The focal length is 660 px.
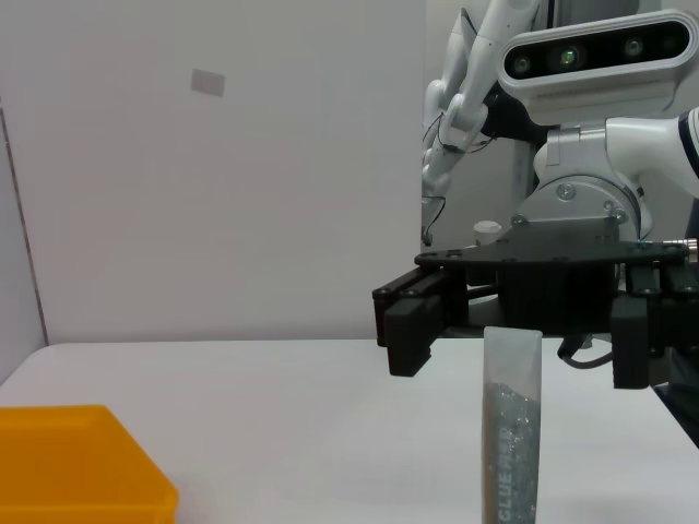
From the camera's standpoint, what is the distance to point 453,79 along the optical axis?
2.046 m

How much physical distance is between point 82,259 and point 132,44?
0.742 ft

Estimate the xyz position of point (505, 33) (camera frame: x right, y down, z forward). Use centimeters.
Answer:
(41.4, -58.9, 170.3)

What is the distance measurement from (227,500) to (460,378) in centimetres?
24.8

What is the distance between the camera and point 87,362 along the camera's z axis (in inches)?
26.52

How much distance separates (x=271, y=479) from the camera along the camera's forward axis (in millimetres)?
493

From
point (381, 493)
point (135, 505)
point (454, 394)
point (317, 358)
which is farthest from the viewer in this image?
point (317, 358)

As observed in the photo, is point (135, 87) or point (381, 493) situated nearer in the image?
point (381, 493)

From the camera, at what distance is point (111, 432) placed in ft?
1.202

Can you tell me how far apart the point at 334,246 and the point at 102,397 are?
0.266 metres

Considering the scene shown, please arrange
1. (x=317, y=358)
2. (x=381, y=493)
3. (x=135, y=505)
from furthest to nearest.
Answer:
(x=317, y=358) > (x=381, y=493) > (x=135, y=505)

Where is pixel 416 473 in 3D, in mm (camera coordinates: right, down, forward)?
(55, 155, 495)

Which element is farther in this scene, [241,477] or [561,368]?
[561,368]

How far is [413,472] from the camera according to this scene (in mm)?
496

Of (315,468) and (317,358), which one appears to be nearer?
(315,468)

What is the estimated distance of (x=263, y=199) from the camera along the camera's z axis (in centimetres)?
67.3

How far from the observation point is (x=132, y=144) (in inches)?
25.75

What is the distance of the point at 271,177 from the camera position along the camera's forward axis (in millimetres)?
665

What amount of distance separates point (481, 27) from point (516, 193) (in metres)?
0.566

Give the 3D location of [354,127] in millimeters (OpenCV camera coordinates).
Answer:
(12, -134, 647)

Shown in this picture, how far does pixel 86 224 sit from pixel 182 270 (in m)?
0.106

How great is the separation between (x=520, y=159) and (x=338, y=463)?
170.5 centimetres

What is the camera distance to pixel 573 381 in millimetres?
610
